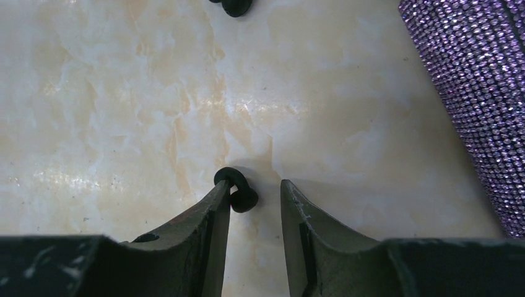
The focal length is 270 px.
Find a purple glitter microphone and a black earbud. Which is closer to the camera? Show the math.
Purple glitter microphone: pixel (467, 32), depth ≈ 9.2 cm
Black earbud: pixel (243, 198), depth ≈ 15.3 cm
Comparison: 9.2 < 15.3
Answer: purple glitter microphone
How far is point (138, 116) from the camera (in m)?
0.171
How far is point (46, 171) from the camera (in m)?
0.194
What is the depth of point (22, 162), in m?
0.199
